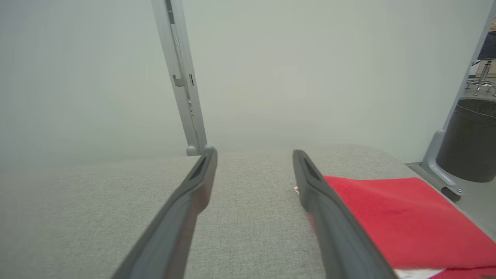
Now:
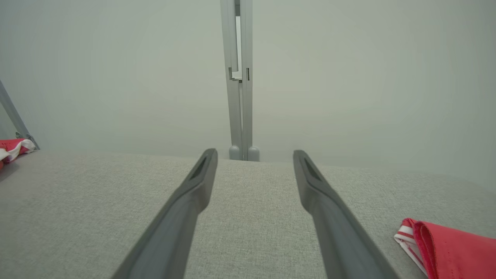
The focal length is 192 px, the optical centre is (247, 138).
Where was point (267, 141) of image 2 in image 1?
[220, 137]
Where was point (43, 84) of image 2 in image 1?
out of view
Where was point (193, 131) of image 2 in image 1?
[148, 137]
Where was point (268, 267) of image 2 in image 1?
[203, 222]
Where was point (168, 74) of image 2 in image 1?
[116, 87]
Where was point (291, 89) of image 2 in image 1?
[232, 89]
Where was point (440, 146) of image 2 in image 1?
[358, 122]
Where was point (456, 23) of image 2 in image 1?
[352, 22]
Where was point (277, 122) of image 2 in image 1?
[225, 119]
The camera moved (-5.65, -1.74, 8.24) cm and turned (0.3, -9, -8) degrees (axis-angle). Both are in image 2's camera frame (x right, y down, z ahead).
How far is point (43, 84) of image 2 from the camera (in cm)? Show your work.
Match in image 1: out of view, so can't triangulate
Estimated depth ~ 69.4 cm
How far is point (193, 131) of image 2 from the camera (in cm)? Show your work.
Match in image 1: (148, 137)
Lens distortion: small
With the camera's turn undone = (148, 137) rotated by (-0.3, 9, 8) degrees = (184, 127)
Parallax in x = 184 - 193 = -9 px, too small to triangulate
Estimated depth ~ 68.1 cm
